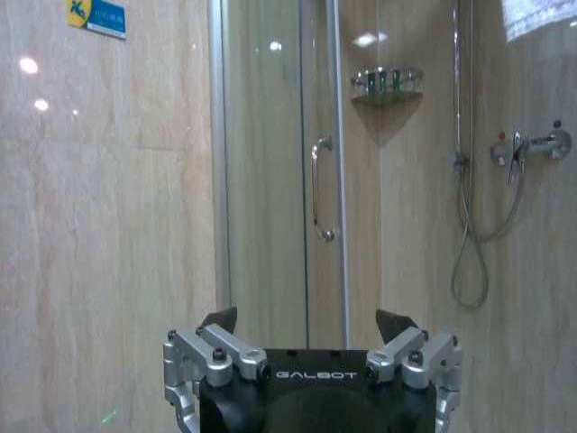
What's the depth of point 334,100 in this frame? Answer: ~0.58 m
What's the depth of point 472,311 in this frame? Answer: ~1.11 m
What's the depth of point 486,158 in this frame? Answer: ~1.07 m
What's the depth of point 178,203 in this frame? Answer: ~0.83 m
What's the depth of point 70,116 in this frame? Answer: ~0.69 m
